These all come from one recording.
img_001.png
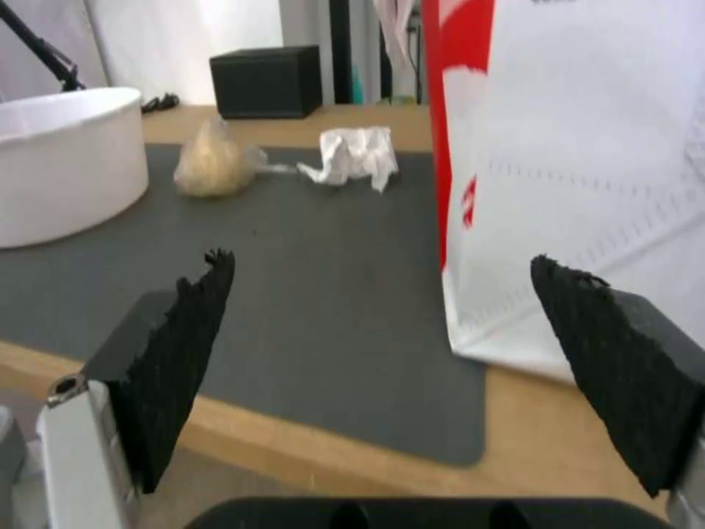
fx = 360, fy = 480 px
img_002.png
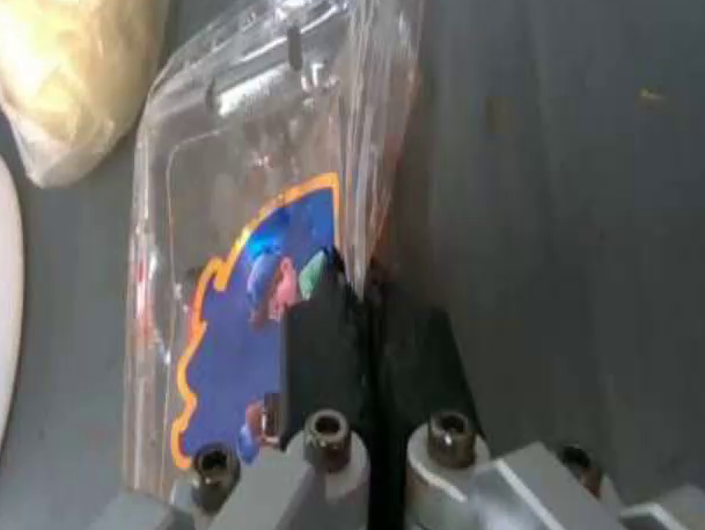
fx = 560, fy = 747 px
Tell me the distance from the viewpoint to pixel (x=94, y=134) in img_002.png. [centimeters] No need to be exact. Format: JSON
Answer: {"answer_cm": 22}
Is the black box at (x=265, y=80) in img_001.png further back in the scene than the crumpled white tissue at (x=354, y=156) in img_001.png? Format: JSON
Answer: {"answer": true}
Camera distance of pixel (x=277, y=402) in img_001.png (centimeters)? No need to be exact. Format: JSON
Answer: {"answer_cm": 22}
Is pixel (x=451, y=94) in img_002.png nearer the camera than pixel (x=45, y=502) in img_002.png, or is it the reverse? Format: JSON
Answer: {"answer": "pixel (x=451, y=94) in img_002.png"}
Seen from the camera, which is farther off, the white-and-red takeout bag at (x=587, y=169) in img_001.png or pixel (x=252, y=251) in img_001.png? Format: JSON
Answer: {"answer": "pixel (x=252, y=251) in img_001.png"}
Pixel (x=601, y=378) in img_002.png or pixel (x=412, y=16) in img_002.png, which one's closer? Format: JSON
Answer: {"answer": "pixel (x=601, y=378) in img_002.png"}
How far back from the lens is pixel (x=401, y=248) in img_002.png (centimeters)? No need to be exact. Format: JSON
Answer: {"answer_cm": 15}
